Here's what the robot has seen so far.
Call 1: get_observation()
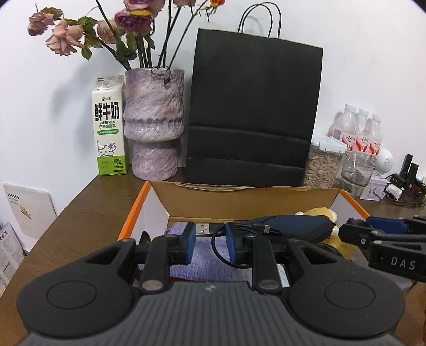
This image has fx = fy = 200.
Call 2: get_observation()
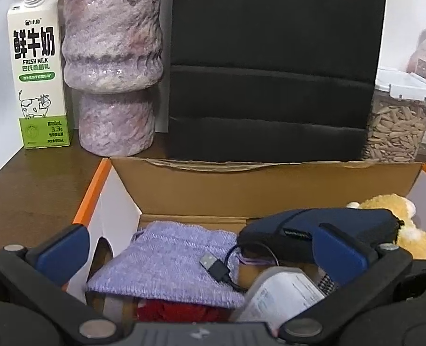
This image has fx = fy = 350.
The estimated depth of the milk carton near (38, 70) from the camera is 16.4 in.
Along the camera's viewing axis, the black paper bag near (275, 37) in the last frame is 15.1 in out.
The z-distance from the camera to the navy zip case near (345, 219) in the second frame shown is 8.7 in.
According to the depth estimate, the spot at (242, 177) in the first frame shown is 16.6 in from the camera.
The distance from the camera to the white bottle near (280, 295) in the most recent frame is 7.7 in.
